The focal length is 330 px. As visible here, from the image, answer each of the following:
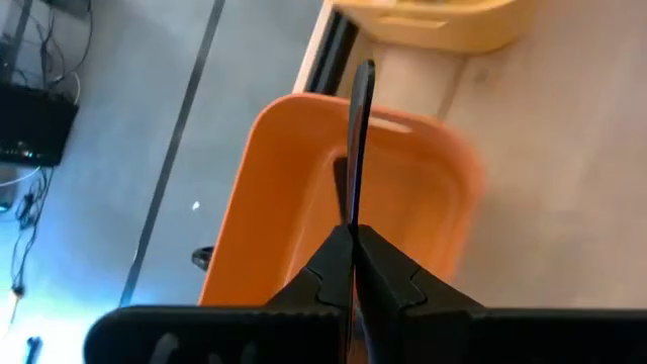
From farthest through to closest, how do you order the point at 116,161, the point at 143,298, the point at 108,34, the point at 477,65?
the point at 108,34 → the point at 116,161 → the point at 143,298 → the point at 477,65

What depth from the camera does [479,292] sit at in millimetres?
223

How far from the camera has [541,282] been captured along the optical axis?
0.21 metres

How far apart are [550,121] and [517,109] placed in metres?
0.02

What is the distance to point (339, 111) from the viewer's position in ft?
0.70

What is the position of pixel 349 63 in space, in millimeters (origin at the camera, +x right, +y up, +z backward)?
(20, 106, -284)

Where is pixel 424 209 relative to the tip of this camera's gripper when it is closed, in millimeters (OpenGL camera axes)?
(63, 1, -133)

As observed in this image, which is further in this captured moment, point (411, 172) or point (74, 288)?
point (74, 288)

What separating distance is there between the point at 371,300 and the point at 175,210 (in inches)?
70.06

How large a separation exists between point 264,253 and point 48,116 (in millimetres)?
2625

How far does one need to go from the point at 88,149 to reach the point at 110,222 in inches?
22.14

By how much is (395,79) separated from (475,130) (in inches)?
2.98

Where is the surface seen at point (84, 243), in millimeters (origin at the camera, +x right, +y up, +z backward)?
(-1508, -364, -2024)

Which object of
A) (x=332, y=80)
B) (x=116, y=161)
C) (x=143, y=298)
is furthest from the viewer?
(x=116, y=161)

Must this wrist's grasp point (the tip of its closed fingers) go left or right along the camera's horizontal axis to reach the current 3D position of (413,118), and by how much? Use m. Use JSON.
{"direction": "right", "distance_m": 0.038}

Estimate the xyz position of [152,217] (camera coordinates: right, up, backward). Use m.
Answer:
(-0.932, -0.177, -1.749)

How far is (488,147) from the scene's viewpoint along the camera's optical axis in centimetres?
22.9

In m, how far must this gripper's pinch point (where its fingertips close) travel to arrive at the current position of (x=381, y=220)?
0.15

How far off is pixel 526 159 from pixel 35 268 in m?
3.05

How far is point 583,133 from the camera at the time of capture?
204 millimetres

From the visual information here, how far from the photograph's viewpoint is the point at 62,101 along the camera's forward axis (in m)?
2.18

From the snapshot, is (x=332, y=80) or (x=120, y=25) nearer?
(x=332, y=80)

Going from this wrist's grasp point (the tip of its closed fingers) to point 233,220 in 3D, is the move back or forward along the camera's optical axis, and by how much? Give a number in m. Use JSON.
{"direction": "forward", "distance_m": 0.124}

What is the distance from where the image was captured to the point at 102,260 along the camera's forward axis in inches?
75.65

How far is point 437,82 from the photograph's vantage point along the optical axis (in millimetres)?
249

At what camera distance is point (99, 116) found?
208.6 cm
